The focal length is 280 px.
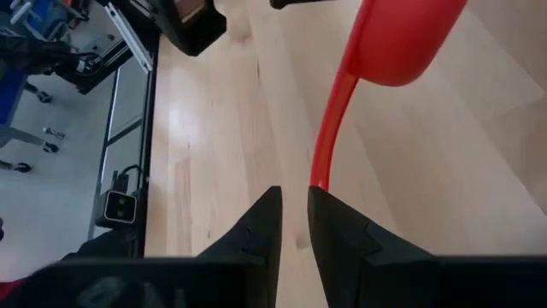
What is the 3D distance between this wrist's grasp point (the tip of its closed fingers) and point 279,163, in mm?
216

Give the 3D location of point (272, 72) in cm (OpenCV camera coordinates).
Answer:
(0.0, -11.4, 39.0)

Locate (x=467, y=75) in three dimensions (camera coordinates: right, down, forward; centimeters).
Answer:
(17.8, -7.1, 25.0)

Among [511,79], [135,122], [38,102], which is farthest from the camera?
[38,102]

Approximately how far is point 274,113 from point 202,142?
0.126 metres

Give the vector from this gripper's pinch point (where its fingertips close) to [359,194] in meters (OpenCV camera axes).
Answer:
(0.072, 0.020, 0.153)

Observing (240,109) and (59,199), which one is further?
(59,199)

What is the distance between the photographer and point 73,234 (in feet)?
7.191

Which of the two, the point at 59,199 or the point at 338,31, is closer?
the point at 338,31

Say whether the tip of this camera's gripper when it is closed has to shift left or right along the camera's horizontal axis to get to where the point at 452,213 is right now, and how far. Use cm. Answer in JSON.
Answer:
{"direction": "right", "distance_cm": 13.2}

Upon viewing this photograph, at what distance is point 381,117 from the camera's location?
279 mm

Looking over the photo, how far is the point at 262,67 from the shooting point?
406mm

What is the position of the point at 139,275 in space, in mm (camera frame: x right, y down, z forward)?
(-16, 15, 34)

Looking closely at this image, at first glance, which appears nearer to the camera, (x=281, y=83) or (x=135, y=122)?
(x=281, y=83)

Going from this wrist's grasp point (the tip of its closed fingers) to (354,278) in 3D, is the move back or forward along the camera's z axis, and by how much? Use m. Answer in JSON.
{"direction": "back", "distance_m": 0.045}

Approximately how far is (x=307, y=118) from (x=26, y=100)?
4.548 metres

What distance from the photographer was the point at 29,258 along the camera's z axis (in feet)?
7.709

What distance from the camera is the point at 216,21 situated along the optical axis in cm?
15.7

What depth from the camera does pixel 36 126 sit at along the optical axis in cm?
334.5

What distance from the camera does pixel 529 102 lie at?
21.9cm

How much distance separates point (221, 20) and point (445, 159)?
0.209 meters

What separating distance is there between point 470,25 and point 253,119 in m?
0.256

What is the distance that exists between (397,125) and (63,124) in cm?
377.1

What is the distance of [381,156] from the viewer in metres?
0.265

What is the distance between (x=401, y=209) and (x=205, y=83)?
0.361m

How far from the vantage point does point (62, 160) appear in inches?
109.25

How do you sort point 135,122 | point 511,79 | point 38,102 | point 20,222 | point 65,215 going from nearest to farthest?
1. point 511,79
2. point 135,122
3. point 65,215
4. point 20,222
5. point 38,102
